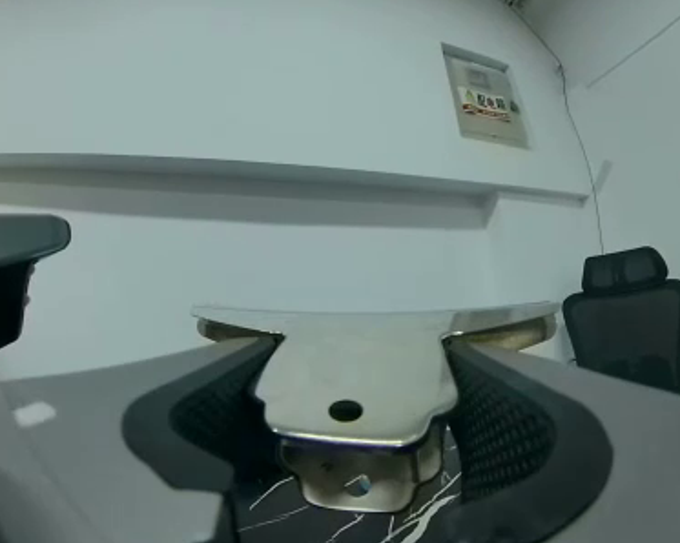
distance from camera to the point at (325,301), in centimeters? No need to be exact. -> 93 cm.
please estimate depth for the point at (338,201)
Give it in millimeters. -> 960 mm.
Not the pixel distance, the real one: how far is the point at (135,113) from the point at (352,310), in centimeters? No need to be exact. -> 97 cm.
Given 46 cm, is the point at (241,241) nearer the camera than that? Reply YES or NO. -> NO.
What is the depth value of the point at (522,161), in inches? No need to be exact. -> 38 in.
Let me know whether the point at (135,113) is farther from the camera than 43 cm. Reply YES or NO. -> YES.
